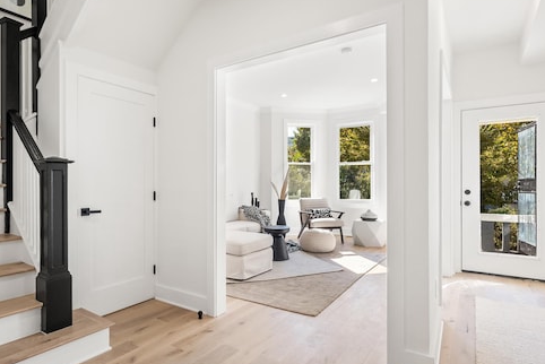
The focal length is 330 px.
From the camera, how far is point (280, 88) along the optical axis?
6076 mm

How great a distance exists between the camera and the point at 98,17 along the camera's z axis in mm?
2605

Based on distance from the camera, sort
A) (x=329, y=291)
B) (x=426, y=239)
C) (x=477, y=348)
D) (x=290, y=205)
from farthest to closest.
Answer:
(x=290, y=205) > (x=329, y=291) > (x=477, y=348) > (x=426, y=239)

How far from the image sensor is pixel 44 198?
212 cm

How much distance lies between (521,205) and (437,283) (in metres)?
2.51

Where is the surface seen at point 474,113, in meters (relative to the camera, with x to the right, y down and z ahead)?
(2.57, -0.88, 4.45)

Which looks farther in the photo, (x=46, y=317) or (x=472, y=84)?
(x=472, y=84)

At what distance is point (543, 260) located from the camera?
4123mm

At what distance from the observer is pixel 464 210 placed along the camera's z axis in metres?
4.50

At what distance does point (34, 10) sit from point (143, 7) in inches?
40.9

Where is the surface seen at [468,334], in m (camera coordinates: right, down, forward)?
(1.55, 1.22, 2.73)

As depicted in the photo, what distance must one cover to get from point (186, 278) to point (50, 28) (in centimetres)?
250

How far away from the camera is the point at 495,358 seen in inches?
92.1

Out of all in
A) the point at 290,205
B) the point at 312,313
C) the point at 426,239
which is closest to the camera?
the point at 426,239

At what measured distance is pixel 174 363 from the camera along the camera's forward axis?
6.95 feet

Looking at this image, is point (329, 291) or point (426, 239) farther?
point (329, 291)

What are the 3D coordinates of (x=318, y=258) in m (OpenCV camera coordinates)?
(0.69, 1.19, 5.17)

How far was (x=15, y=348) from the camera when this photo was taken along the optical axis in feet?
6.14

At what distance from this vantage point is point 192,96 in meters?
3.10

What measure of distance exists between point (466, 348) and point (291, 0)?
2893mm

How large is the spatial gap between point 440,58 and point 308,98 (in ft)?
13.2

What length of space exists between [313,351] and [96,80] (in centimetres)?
284

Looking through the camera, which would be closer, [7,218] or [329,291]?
[7,218]
